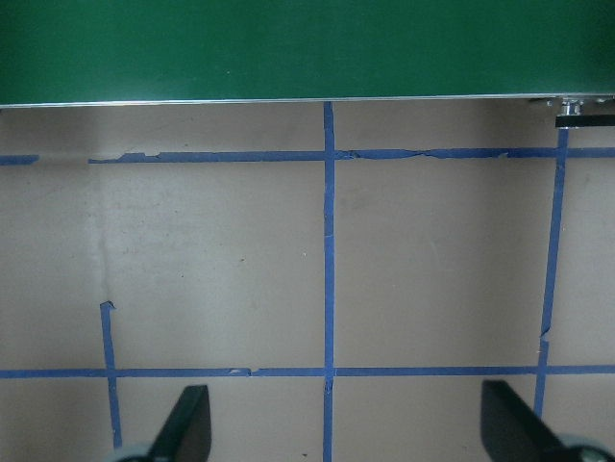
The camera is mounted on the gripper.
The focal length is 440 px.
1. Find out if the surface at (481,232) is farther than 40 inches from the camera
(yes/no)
No.
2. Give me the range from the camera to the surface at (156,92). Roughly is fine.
Approximately 15 inches.
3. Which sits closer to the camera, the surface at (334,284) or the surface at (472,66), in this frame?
The surface at (472,66).
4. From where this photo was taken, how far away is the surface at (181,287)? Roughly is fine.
Approximately 19 inches.
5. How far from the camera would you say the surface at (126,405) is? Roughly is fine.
Approximately 20 inches.
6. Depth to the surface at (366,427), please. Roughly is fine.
Approximately 20 inches.
